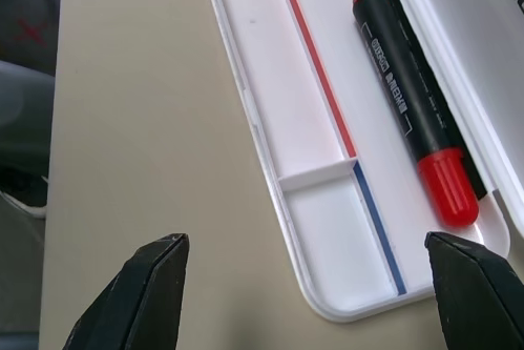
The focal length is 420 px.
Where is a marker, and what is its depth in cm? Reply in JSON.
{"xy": [414, 104], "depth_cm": 18.1}
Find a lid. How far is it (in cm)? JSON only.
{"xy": [521, 45], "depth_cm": 14.5}
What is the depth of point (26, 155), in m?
0.37
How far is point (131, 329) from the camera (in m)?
0.08
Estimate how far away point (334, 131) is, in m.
0.19
